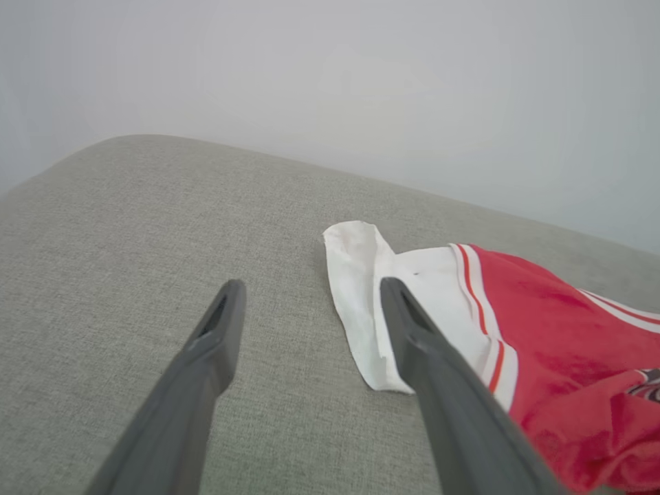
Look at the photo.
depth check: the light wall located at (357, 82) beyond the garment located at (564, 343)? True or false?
True.
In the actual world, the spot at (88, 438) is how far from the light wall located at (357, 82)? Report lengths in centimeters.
50.2
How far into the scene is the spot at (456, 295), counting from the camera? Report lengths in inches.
9.9
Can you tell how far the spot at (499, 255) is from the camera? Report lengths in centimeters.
27.7
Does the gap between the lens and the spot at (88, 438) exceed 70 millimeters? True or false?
True.
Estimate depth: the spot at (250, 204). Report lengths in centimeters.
31.3
